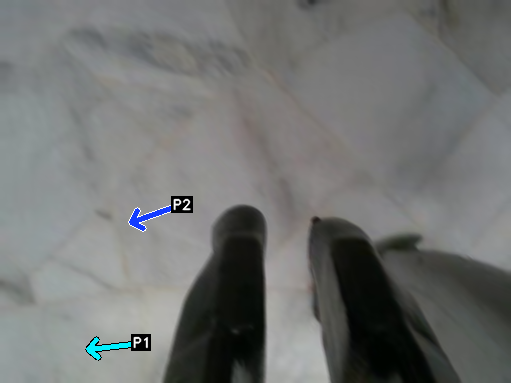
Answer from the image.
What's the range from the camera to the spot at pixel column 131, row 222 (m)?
0.675 metres
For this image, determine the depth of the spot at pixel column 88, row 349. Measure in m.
0.673 metres
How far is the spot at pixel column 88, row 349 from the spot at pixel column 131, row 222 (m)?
0.274 metres
